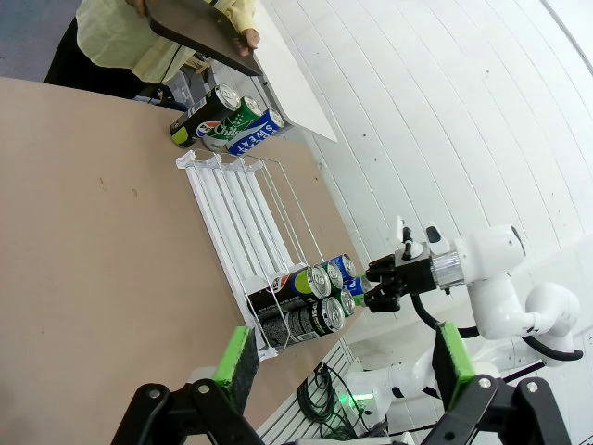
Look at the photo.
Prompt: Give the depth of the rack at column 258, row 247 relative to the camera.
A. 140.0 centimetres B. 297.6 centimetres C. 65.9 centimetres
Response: C.

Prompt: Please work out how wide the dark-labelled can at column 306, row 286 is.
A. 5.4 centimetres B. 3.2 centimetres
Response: A.

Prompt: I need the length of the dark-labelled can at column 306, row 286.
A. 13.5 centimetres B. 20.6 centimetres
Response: A.

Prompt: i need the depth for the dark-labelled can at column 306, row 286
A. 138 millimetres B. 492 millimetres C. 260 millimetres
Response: B.

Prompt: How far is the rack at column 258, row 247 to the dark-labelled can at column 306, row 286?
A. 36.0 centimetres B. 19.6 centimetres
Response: B.

